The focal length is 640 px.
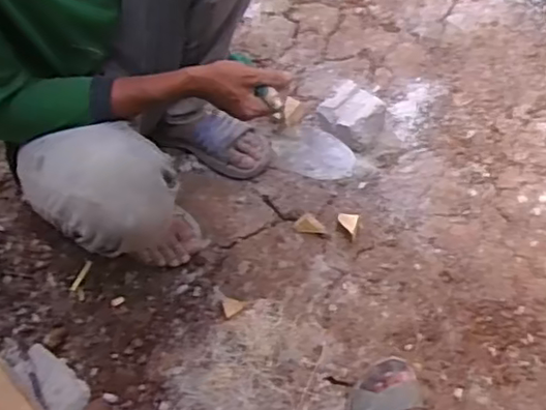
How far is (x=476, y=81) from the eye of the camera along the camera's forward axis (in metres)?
1.278

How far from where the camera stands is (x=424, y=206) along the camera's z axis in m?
1.129

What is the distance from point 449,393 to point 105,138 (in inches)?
23.22

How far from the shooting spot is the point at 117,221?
779 mm

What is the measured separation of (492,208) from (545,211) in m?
0.088

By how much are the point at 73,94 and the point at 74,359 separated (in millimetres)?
431

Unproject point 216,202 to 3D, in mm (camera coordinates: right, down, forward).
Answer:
(-100, -7, 1211)

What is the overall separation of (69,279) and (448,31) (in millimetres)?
898

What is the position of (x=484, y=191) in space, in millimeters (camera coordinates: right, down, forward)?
(379, -24, 1118)

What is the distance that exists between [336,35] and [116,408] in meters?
0.867

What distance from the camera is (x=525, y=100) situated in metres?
1.217

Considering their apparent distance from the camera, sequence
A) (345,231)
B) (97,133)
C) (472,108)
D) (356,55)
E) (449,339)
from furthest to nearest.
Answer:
(356,55)
(472,108)
(345,231)
(449,339)
(97,133)

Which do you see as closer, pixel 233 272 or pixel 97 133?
pixel 97 133

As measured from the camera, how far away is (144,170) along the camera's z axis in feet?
2.539

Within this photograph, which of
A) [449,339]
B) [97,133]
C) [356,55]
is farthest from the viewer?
[356,55]

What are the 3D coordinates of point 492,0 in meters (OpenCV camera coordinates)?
(0.488, -0.453, 1.358)

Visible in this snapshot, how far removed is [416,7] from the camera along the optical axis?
139.9 cm

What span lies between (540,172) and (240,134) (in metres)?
0.568

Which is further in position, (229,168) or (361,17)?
(361,17)

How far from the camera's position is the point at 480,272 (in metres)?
1.018

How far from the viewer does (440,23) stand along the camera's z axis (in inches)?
53.25

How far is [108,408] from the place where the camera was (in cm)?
104.8
